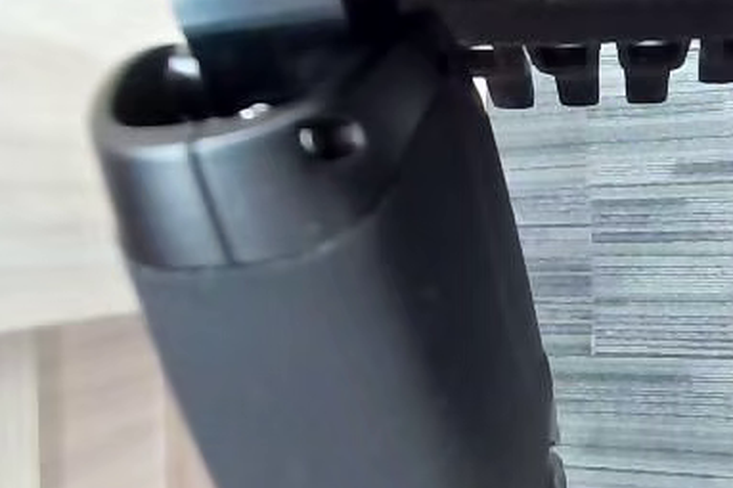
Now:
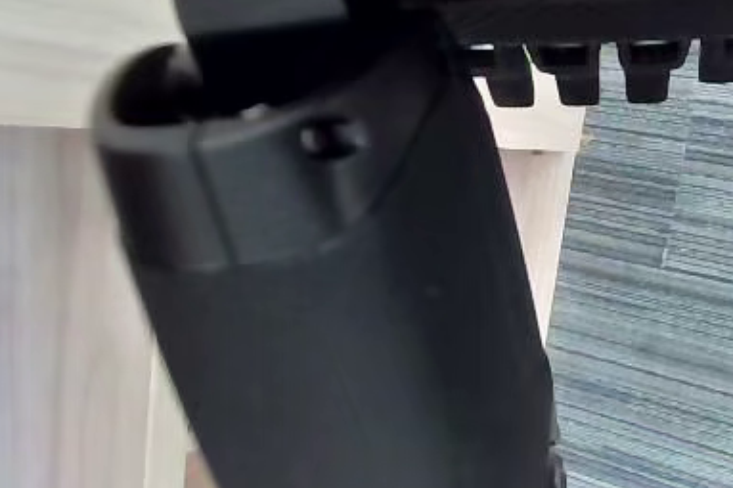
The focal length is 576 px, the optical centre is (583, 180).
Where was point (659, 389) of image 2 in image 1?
[616, 485]
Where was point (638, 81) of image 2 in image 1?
on the gripper
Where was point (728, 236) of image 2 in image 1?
[650, 310]
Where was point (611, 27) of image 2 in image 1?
on the gripper
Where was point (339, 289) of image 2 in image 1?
on the gripper
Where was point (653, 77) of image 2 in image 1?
on the gripper
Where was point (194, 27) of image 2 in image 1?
on the gripper
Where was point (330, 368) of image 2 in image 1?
on the gripper
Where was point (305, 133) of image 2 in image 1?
on the gripper
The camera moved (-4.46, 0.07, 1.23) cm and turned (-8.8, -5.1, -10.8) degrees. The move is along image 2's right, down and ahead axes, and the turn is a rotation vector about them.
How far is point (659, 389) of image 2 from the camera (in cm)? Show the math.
Same point in image 1: (616, 485)
Lens distortion: small
Corrected for the turn = (616, 485) rotated by (8.8, 5.1, 10.8) degrees = (617, 386)
Parallax in x = 617 - 659 = -42 px
Pixels from centre = 617 - 583 = 34 px
Depth = (focal length * move right - pixels from centre * move ahead) / parallax = (576 * (-4.46) - 34 * 1.23) / (-42) = (-2568.96 - 41.82) / (-42) = -2610.78 / (-42) = 62.2 cm
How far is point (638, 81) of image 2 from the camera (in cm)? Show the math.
Same point in image 1: it moves with the camera, so can't triangulate
Depth ≈ 12.3 cm
